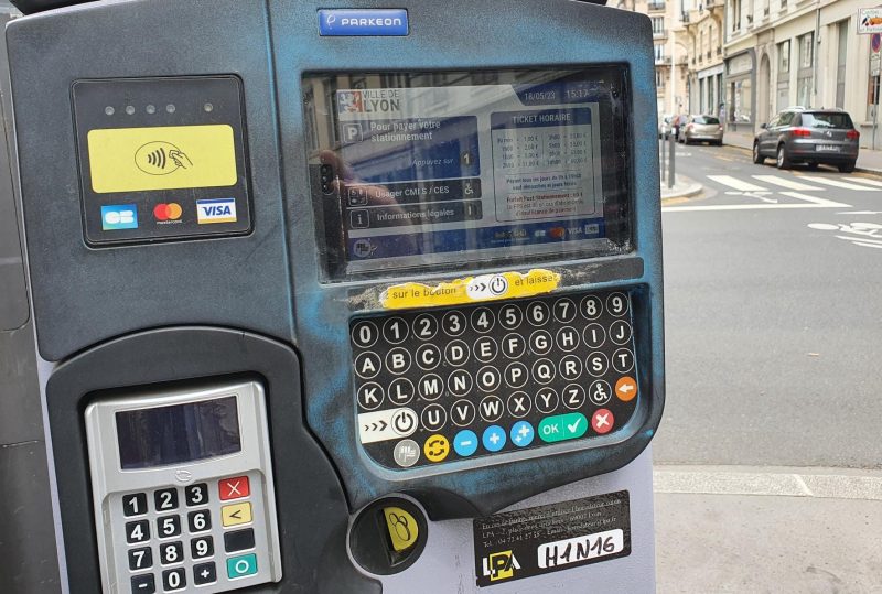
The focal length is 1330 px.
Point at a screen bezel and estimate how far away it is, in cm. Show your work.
Position in the image: (487, 256)
Opposite edges: (312, 183), (630, 160)
Apparent size = √((630 − 312)² + (183 − 160)²) = 319 px
Physical size ≈ 18.5 cm
Depth = focal length × physical size ÷ apparent size = 1330 × 18.5 ÷ 319 = 77.1 cm
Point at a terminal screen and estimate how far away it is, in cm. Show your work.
Position in the image: (468, 166)
Opposite edges: (311, 171), (624, 162)
Apparent size = √((624 − 311)² + (171 − 162)²) = 313 px
Physical size ≈ 17.9 cm
Depth = focal length × physical size ÷ apparent size = 1330 × 17.9 ÷ 313 = 76.1 cm
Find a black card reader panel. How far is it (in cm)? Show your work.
Position in the image: (162, 158)
Opposite edges: (76, 136), (246, 180)
Apparent size = √((246 − 76)² + (180 − 136)²) = 176 px
Physical size ≈ 9.3 cm
Depth = focal length × physical size ÷ apparent size = 1330 × 9.3 ÷ 176 = 70.3 cm
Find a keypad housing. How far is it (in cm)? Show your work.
Position in the image: (493, 376)
Opposite edges: (356, 398), (634, 354)
Apparent size = √((634 − 356)² + (398 − 354)²) = 281 px
Physical size ≈ 16.5 cm
Depth = focal length × physical size ÷ apparent size = 1330 × 16.5 ÷ 281 = 78.1 cm
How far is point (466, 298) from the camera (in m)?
0.751
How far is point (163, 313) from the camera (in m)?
0.709
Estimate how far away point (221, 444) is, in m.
0.731
